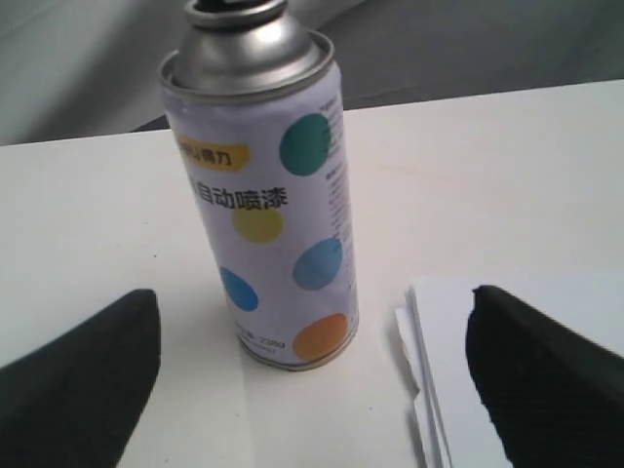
- Check which of the spot at x=416, y=91 and the spray can located at x=264, y=195 is farther from the camera. Return JSON.
- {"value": "spot at x=416, y=91"}
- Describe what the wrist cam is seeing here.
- A pale purple spray can with coloured dots and Chinese text stands upright on a light tabletop, its top cut off by the frame. Flat white sheet-like items lie to its right, and the background behind the table edge is grey. Two dark, blurry gripper fingers poke in from the lower left and lower right.
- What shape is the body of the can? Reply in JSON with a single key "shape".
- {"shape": "cylinder"}
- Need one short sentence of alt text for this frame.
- A dotted aerosol can on a pale table, seen between two dark gripper fingers.
